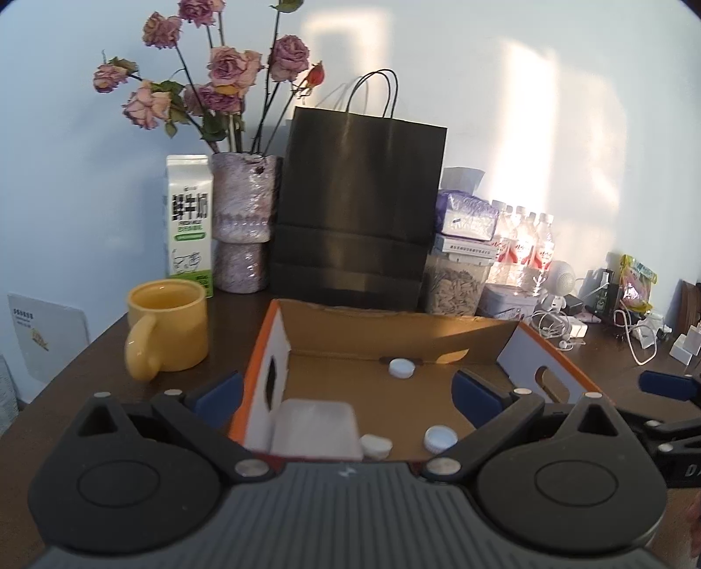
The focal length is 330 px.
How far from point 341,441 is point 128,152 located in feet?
2.346

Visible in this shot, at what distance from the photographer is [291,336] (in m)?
0.386

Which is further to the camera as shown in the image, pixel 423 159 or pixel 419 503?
pixel 423 159

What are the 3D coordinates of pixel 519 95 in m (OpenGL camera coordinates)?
(0.371, 0.425, -0.542)

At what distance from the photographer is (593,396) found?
0.253ft

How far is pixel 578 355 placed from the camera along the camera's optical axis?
1.588ft

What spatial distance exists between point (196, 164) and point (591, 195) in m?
0.861

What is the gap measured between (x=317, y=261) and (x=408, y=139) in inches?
9.93

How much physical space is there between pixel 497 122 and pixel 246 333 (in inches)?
24.66

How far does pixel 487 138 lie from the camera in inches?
22.74

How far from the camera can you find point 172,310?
0.296 m

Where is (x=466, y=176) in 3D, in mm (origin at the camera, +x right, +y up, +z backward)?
(204, 199, -512)

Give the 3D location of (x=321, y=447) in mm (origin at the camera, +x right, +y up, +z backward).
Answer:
(-19, -111, -216)

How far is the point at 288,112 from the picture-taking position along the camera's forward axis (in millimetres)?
537

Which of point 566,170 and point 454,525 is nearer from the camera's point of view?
point 454,525

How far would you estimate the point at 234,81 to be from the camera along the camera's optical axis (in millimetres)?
352

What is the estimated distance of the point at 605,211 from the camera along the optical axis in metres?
0.633

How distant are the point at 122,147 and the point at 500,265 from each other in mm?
862

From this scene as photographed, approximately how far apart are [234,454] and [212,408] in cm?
4.6

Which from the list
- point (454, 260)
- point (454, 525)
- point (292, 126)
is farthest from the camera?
point (454, 260)

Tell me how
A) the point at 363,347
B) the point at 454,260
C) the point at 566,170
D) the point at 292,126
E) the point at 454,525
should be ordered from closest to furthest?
the point at 454,525, the point at 363,347, the point at 292,126, the point at 454,260, the point at 566,170

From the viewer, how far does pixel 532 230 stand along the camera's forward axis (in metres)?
0.622

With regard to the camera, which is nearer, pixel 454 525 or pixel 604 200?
pixel 454 525
